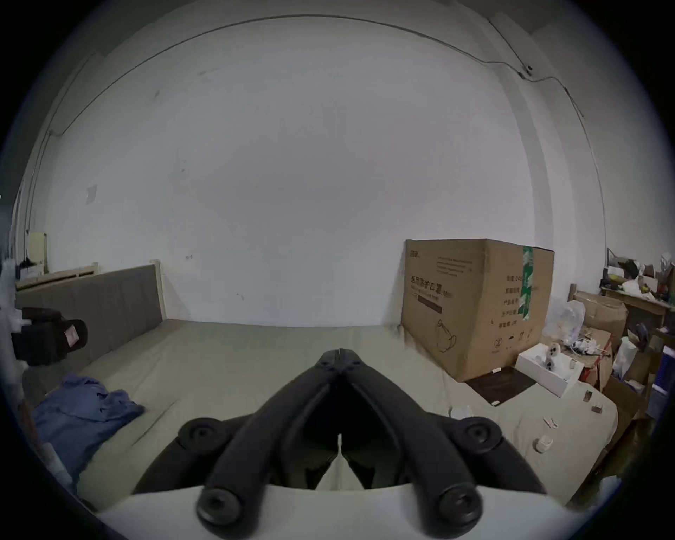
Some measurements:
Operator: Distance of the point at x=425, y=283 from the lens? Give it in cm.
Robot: Around 86.7 centimetres.
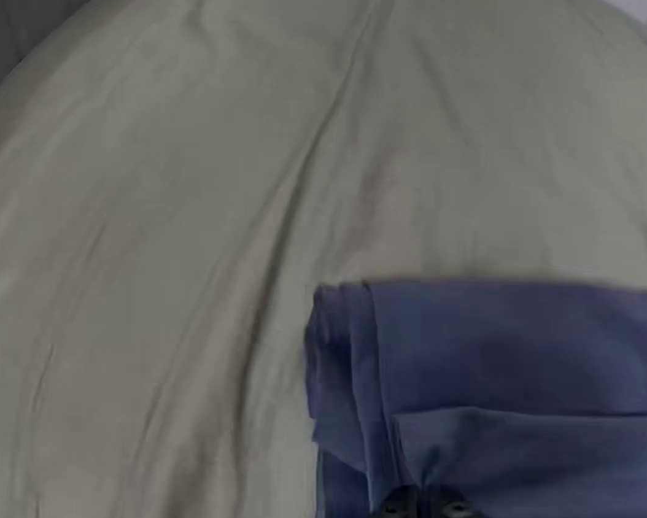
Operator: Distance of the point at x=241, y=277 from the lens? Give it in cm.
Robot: Around 16.4 centimetres.
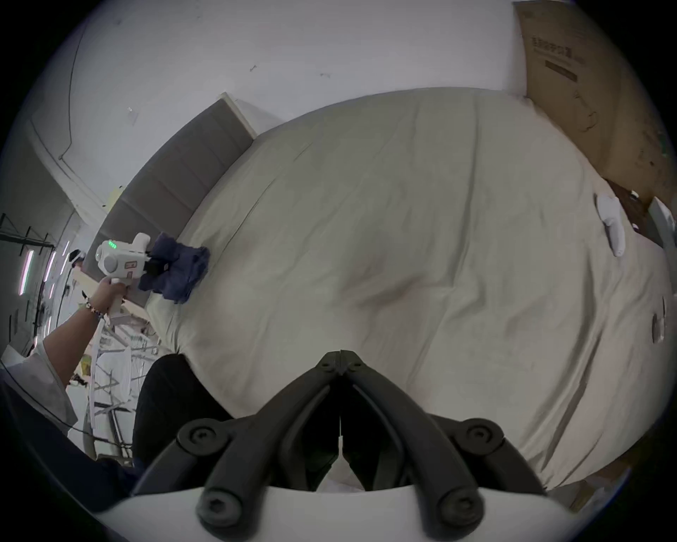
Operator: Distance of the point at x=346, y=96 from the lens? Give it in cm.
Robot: Around 72.7 centimetres.
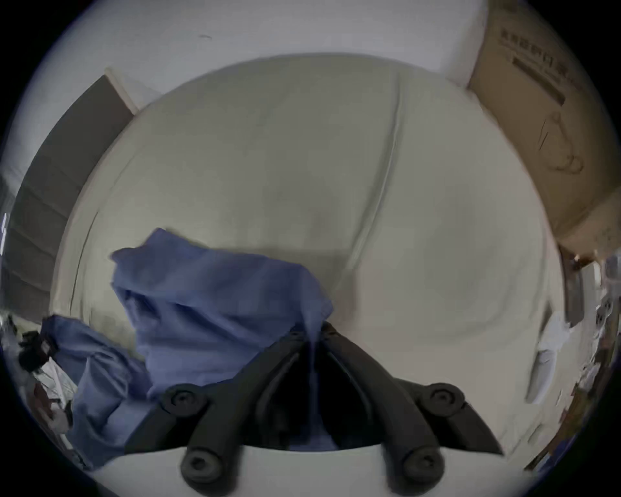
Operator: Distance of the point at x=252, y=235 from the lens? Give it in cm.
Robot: Around 14.9 centimetres.
